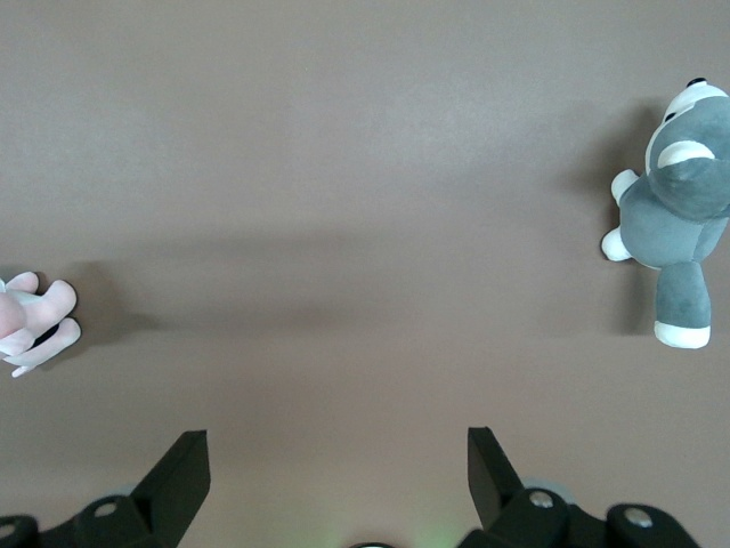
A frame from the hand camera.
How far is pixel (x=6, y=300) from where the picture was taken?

Roughly 49.9 cm.

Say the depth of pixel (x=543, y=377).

Roughly 60.7 cm.

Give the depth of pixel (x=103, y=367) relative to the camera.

Roughly 63.2 cm.

